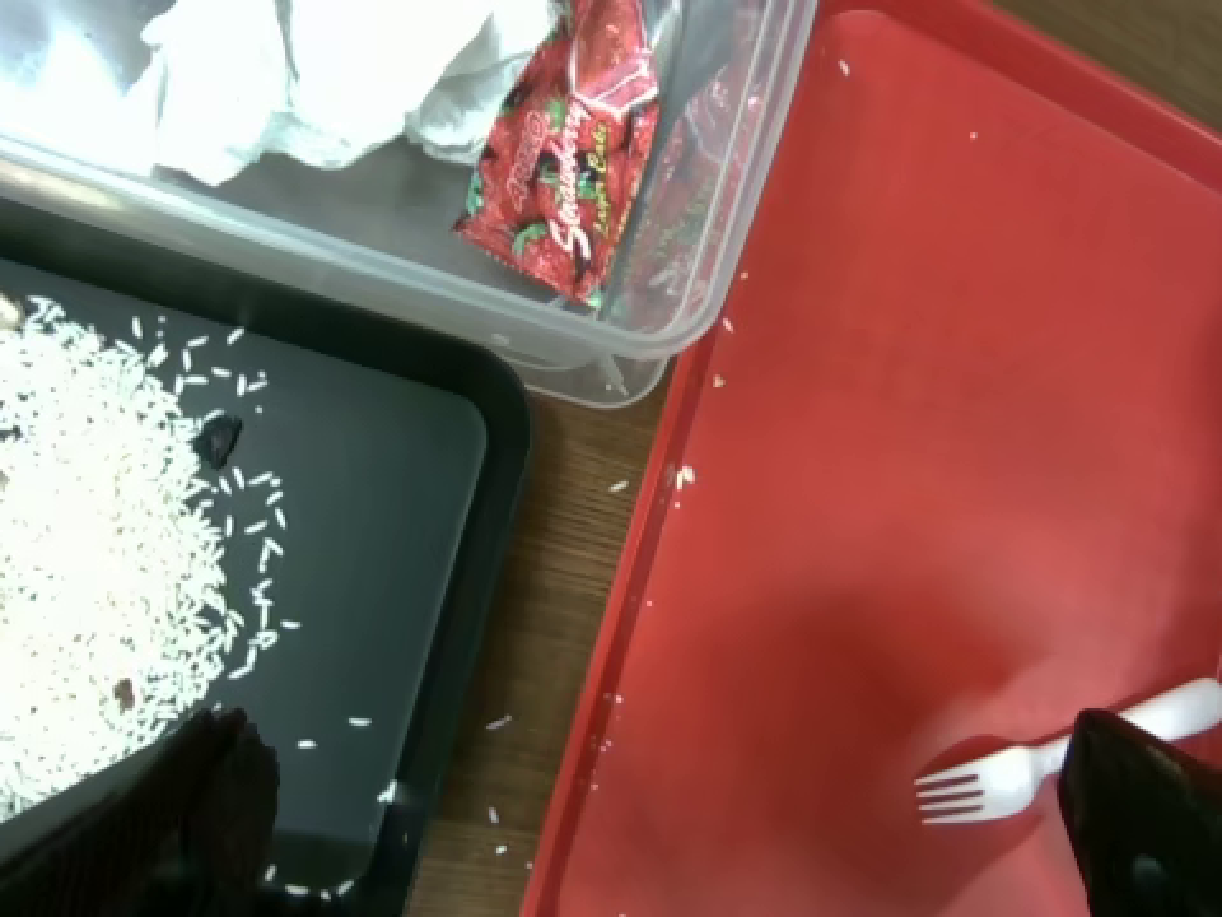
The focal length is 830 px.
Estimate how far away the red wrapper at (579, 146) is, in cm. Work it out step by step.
Real size: about 5.1 cm
Endpoints: (497, 120), (643, 166)
Size in the image = sqrt((643 - 497)^2 + (166 - 120)^2) = 153 px
Depth = focal length * real size / size in the image = 830 * 5.1 / 153 = 27.7 cm
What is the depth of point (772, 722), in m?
0.302
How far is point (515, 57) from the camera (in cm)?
25.4
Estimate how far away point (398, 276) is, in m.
0.189
